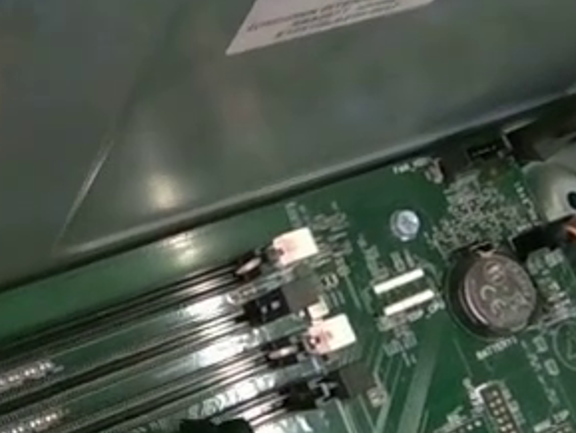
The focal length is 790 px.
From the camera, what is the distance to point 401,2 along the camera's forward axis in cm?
10.2

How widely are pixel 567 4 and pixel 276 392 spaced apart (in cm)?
10.1

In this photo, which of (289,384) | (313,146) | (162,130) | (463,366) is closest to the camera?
(162,130)

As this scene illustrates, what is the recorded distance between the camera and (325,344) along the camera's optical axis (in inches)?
6.92

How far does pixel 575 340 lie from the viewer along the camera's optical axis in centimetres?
22.4

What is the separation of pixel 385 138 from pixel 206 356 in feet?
0.211

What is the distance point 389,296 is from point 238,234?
42 millimetres

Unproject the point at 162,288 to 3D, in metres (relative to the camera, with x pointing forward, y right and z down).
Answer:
(0.181, -0.029, 0.016)

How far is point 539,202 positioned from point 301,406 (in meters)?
0.109

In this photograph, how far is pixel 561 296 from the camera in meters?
0.227

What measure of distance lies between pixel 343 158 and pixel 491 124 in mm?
56

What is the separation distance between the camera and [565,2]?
133 millimetres

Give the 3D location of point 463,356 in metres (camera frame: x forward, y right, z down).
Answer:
(0.209, 0.042, 0.034)

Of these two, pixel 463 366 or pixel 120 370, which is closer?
pixel 120 370

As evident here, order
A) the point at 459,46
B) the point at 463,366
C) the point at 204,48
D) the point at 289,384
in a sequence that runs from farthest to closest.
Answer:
1. the point at 463,366
2. the point at 289,384
3. the point at 459,46
4. the point at 204,48

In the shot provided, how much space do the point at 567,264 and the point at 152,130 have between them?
0.154 m

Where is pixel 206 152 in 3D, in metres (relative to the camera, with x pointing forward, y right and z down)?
(0.134, -0.014, -0.011)

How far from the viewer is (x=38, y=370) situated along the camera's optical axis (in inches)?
6.52

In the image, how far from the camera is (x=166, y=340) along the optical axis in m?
0.178

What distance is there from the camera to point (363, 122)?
0.162m

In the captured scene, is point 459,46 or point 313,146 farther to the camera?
point 313,146

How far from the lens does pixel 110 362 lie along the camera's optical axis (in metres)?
0.172

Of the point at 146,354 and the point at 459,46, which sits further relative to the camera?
the point at 146,354
